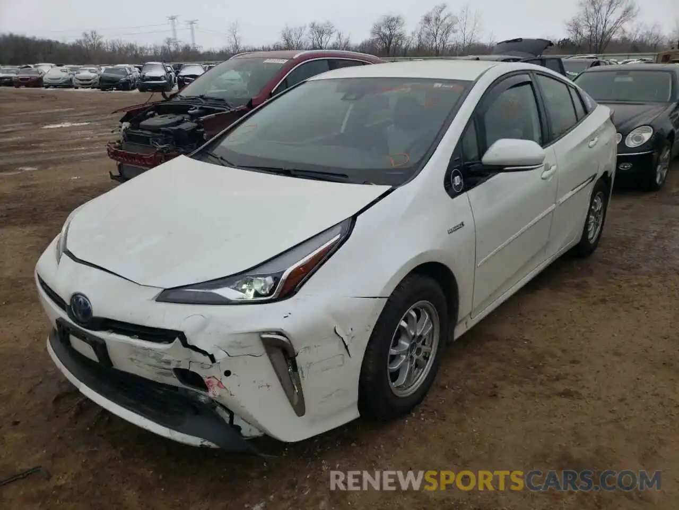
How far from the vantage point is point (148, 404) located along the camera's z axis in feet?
7.32

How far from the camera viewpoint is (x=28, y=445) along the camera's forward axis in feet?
8.48

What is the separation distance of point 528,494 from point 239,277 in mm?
1459

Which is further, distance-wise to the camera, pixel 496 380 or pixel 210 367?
pixel 496 380

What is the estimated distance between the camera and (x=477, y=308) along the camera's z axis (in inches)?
121

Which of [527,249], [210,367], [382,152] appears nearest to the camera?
[210,367]

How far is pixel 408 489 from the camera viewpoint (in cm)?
232

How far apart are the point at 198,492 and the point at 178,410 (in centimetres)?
39

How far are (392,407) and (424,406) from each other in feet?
1.10

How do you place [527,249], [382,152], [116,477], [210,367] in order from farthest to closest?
[527,249] > [382,152] > [116,477] > [210,367]

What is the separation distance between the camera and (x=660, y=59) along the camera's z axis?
18.8 m

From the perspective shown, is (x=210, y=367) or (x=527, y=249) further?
(x=527, y=249)

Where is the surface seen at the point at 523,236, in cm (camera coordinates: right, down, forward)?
(110, -11, 335)

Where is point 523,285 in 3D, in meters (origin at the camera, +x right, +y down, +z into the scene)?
(1.23, 0.20, 3.75)

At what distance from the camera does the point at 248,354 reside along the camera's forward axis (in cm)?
202

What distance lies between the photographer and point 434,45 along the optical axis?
6594cm

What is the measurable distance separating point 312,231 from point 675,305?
296 cm

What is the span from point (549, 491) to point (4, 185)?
26.2 ft

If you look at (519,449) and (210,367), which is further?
(519,449)

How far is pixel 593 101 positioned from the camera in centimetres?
475

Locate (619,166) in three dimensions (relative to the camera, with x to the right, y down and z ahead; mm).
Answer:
(3372, -1069, 6750)

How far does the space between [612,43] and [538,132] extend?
6726 cm

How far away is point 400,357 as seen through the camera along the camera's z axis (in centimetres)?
259
